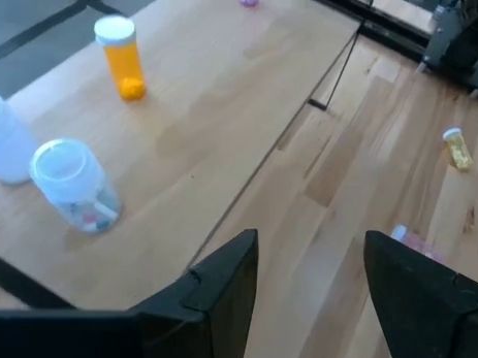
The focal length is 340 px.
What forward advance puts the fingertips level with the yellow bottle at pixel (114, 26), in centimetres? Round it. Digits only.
16

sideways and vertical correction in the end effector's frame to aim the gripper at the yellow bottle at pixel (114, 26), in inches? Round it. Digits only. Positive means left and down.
(5, -3)

